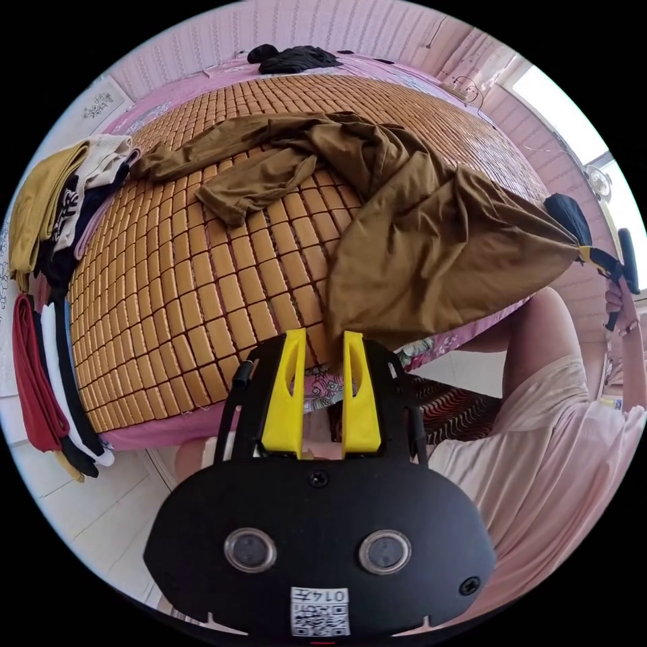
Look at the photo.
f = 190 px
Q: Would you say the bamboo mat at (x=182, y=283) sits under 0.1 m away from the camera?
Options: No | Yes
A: No
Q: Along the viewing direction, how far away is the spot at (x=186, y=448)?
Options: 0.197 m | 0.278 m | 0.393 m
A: 0.197 m
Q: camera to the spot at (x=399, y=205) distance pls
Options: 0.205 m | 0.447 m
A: 0.205 m
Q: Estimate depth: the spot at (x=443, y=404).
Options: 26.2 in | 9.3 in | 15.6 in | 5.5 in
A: 15.6 in
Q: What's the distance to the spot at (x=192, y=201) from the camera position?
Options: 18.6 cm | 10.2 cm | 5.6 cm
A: 18.6 cm
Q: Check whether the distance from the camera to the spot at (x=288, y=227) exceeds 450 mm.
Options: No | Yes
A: No
